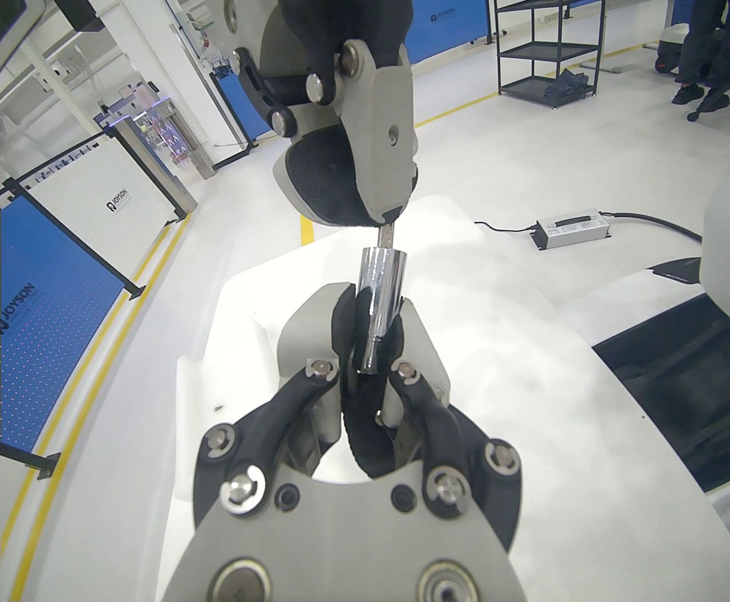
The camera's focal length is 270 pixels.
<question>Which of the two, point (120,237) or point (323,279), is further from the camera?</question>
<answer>point (120,237)</answer>
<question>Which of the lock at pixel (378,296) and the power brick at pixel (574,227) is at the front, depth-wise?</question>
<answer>lock</answer>
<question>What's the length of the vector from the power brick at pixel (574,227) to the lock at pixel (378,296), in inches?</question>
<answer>56.5</answer>
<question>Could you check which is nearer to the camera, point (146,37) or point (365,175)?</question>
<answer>point (365,175)</answer>
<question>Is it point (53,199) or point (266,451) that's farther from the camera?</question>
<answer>point (53,199)</answer>
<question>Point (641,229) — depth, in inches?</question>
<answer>42.1</answer>
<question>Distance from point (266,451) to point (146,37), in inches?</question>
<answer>214.7</answer>
